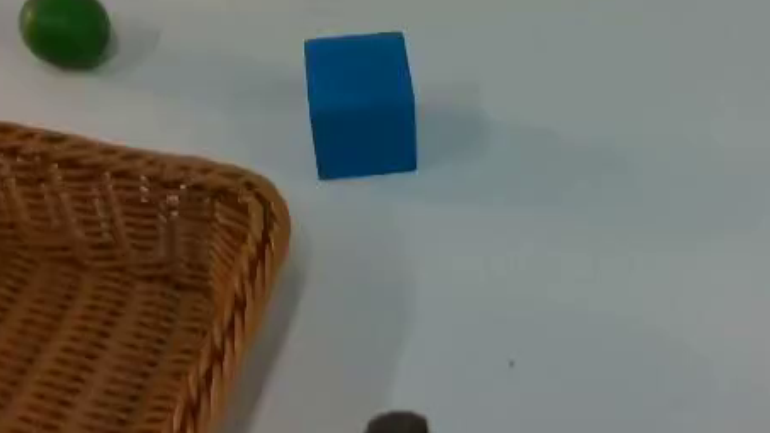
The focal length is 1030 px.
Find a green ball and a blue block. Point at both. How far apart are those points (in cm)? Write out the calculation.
Green ball: at (65, 24), depth ≈ 52.8 cm
Blue block: at (357, 104), depth ≈ 47.9 cm
Difference in the image plane ≈ 15.9 cm
Depth difference = 52.8 − 47.9 = 4.9 cm
Straight-line distance = √(difference in the image plane² + depth difference²) = √(15.9² + 4.9²) = 16.6 cm
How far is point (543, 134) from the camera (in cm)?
53.6
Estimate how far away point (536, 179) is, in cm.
51.6
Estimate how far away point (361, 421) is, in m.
0.427
